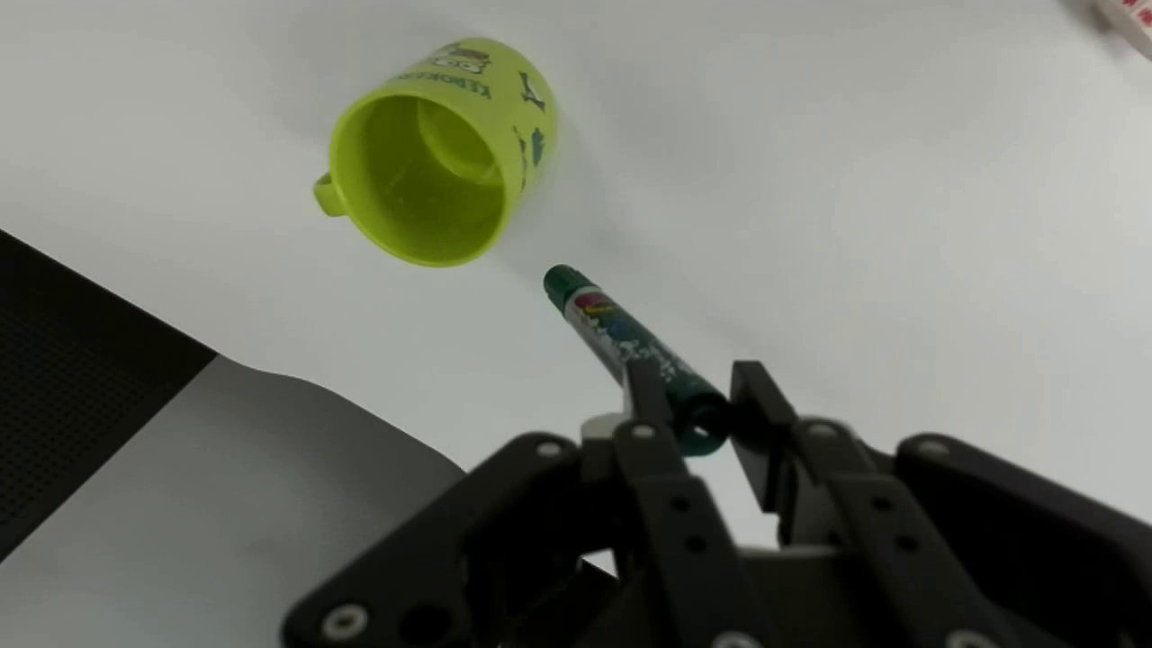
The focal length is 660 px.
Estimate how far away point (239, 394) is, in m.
0.90
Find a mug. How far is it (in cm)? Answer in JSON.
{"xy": [445, 138], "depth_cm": 36.4}
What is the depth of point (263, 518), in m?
0.80
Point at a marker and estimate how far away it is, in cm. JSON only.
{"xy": [617, 338], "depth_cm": 20.2}
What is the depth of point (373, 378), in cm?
51.3
